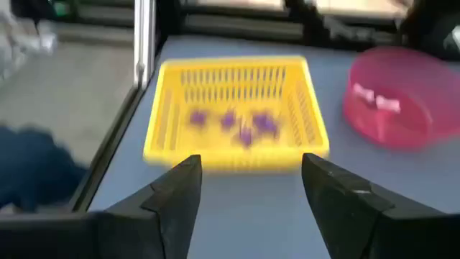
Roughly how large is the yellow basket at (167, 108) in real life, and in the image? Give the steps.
True span ≈ 15.5 cm
Edges: (151, 115), (319, 111)
Span in pixels = sqrt((319 - 151)^2 + (115 - 111)^2) = 168 px
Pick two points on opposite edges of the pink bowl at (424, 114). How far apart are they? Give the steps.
True span ≈ 11.5 cm
Edges: (401, 48), (401, 149)
Span in pixels = 149 - 48 = 101 px
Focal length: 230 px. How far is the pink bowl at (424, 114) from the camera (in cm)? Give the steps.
Distance from the camera = focal length * true span / span in pixels = 230 * 11.5 / 101 = 26.2 cm
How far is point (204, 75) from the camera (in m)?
0.26
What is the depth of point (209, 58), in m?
0.34
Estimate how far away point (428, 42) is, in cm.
30.9
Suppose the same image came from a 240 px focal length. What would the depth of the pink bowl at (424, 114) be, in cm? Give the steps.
Distance from the camera = focal length * true span / span in pixels = 240 * 11.5 / 101 = 27.3 cm
